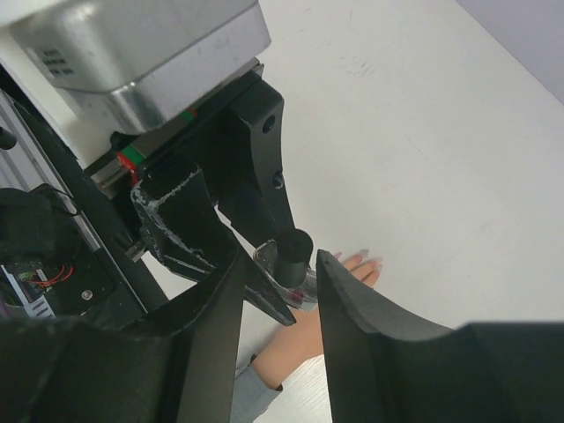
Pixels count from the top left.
Prompt: Robot, how far are your fingertips from the grey sleeve in m?
Response: 0.326 meters

